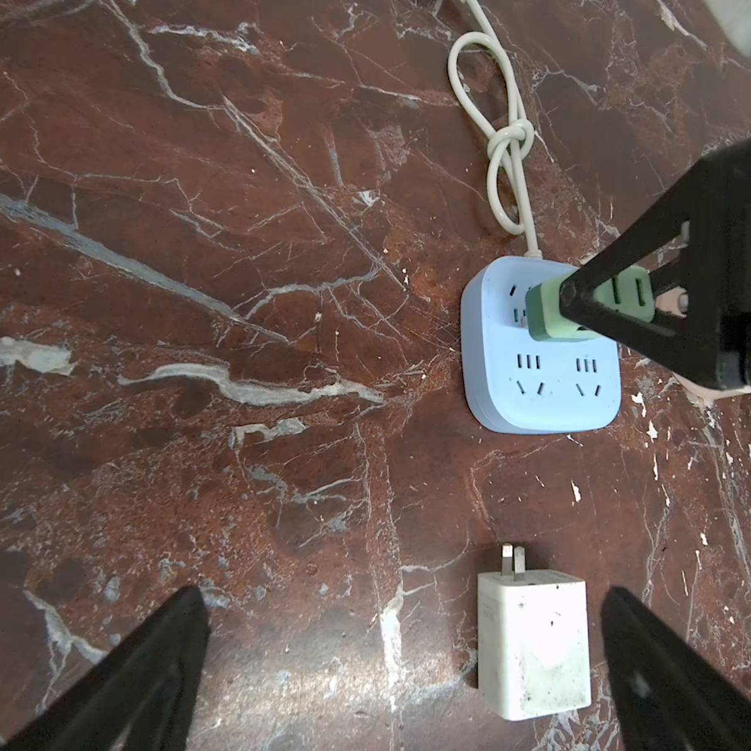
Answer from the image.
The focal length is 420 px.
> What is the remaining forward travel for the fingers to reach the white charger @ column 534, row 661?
Roughly 2.6 in
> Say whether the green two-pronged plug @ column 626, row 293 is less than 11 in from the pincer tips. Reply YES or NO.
YES
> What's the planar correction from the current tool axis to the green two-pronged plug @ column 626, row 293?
Right by 3.9 in; up by 1.3 in
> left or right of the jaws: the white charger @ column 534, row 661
Right
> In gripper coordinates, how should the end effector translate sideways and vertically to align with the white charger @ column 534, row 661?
Right by 2.5 in; down by 4.9 in
